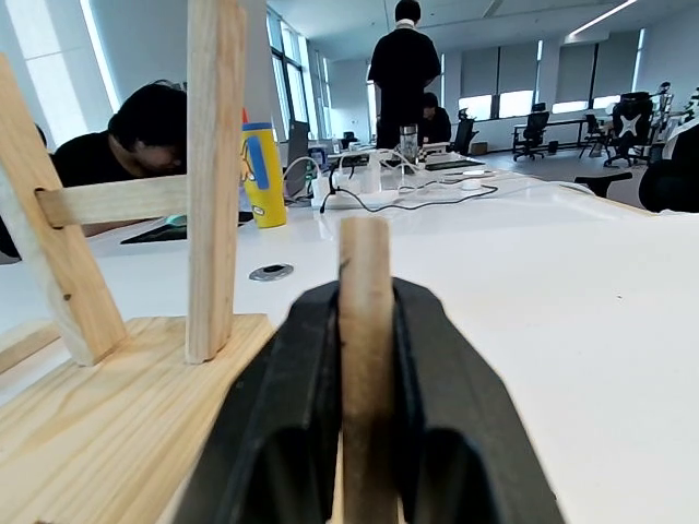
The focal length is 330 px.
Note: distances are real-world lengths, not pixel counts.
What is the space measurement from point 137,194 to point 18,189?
77 mm

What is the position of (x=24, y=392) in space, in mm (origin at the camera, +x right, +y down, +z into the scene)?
(-213, 75, 211)

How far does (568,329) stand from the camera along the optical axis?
23.5 centimetres

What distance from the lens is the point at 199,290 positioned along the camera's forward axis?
0.698 feet

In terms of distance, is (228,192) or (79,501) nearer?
(79,501)

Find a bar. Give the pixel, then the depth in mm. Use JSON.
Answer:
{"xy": [366, 307], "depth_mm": 74}

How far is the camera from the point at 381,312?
74 millimetres

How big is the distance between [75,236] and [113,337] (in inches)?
3.13

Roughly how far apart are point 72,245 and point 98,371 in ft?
0.31

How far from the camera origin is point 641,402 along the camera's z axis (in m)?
0.17

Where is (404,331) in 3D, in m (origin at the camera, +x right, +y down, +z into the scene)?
(0.011, 0.011, 0.069)

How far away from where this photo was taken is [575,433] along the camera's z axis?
0.527 ft

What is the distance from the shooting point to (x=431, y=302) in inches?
3.03

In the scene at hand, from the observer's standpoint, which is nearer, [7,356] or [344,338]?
[344,338]

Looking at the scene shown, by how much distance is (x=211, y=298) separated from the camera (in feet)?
0.71

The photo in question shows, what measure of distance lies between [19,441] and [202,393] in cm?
9.2

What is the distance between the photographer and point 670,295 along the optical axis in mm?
257

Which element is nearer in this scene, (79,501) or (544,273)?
(79,501)
